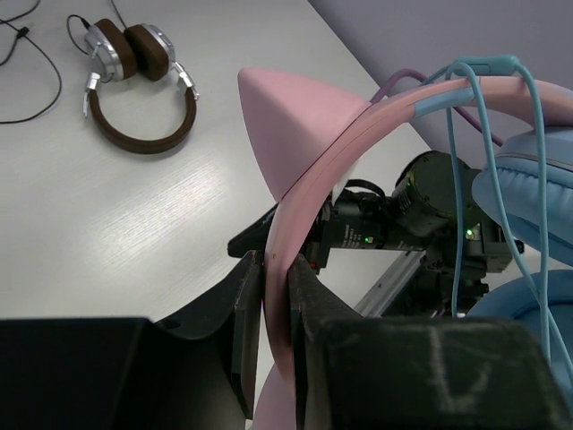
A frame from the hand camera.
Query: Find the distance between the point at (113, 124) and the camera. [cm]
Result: 51.2 cm
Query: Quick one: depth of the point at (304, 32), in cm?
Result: 73.1 cm
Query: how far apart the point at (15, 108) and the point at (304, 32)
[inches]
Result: 21.2 in
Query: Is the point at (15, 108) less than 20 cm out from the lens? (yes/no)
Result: no
